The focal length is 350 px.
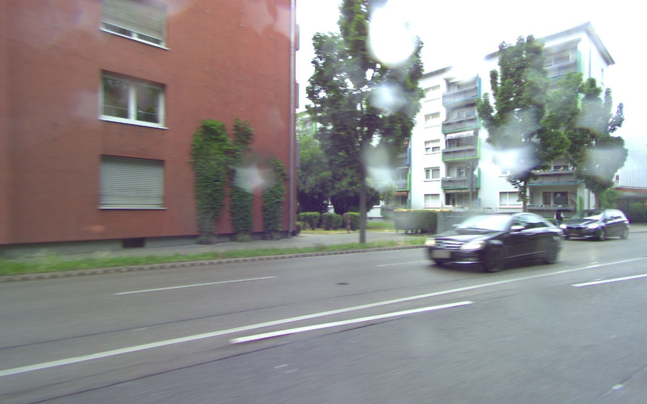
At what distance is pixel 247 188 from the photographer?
14679 mm

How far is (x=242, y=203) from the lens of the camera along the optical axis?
1440 centimetres

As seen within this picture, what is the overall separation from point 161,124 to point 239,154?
3.07m

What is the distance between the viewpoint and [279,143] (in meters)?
16.0

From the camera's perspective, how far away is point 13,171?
32.2 feet

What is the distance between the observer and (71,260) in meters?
8.64

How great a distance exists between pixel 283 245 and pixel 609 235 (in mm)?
17343

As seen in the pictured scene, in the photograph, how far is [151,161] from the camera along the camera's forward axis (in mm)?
12540

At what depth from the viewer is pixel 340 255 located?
10635mm

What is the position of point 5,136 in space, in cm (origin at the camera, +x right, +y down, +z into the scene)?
(-875, -174, 975)

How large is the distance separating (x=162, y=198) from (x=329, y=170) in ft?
49.1

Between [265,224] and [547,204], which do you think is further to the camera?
[547,204]

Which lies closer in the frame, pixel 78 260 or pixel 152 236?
pixel 78 260

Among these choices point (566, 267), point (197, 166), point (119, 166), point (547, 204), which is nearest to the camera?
point (566, 267)

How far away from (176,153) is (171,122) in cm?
108

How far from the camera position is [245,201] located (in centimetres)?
1448

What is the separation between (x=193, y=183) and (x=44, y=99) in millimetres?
4897

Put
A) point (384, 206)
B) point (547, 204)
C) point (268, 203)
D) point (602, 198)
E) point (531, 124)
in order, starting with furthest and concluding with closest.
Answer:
point (384, 206), point (602, 198), point (547, 204), point (531, 124), point (268, 203)

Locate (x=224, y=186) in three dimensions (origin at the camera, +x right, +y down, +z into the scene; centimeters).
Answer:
(-400, -61, 1417)

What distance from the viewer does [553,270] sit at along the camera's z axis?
8048mm

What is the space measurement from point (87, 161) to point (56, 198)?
4.46ft

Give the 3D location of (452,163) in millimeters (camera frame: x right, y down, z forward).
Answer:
(13452, -3876, 36335)

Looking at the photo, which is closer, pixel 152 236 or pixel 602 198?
pixel 152 236
